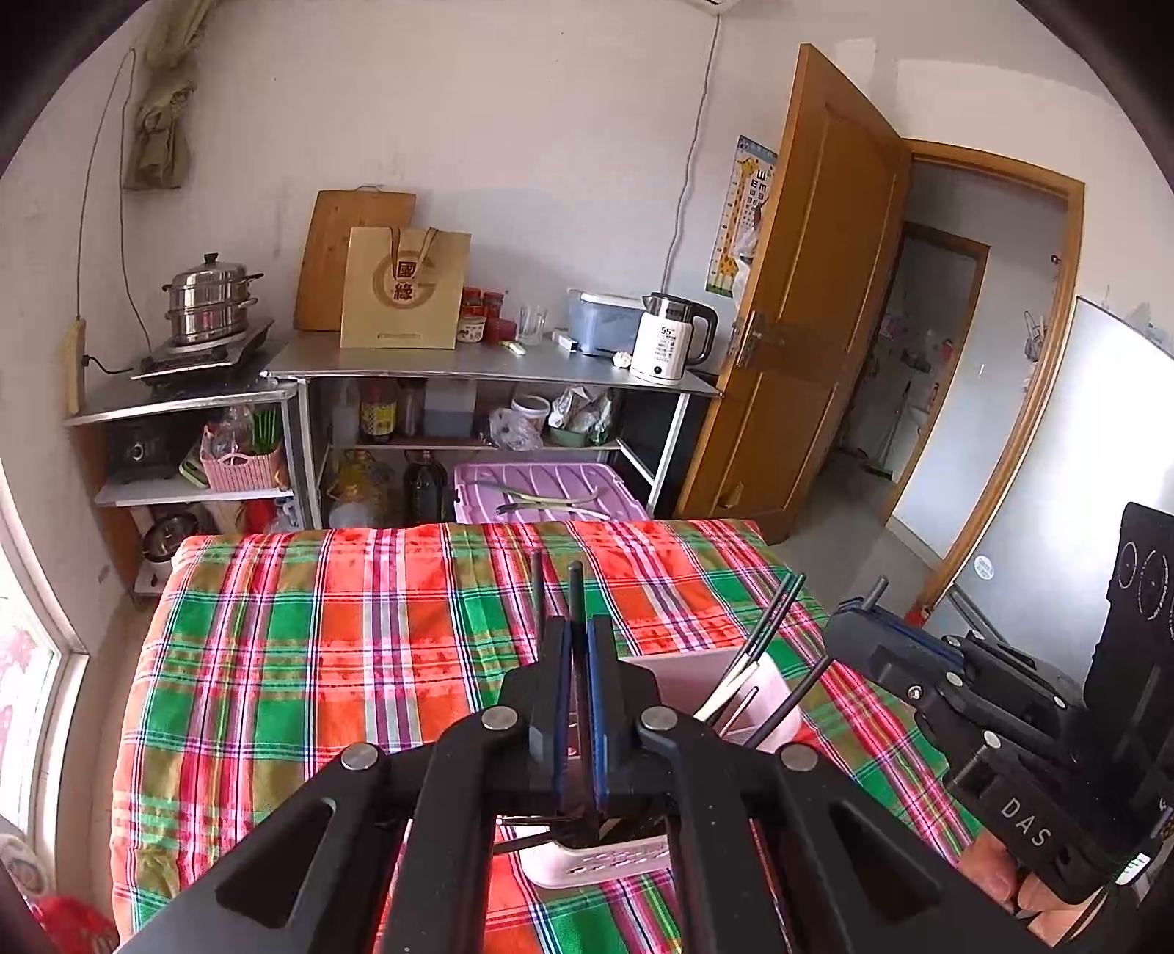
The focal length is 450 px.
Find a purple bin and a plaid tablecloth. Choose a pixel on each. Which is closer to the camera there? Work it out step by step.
Purple bin: at (547, 492), depth ~ 134.2 cm
Plaid tablecloth: at (331, 624), depth ~ 35.9 cm
Comparison: 35.9 < 134.2
Closer: plaid tablecloth
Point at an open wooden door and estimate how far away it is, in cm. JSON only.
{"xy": [808, 294], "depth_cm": 118.6}
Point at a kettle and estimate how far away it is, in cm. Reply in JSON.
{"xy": [672, 338], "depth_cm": 109.8}
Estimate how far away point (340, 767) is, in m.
0.062
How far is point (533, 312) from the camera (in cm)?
125.1
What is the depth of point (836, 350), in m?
1.404
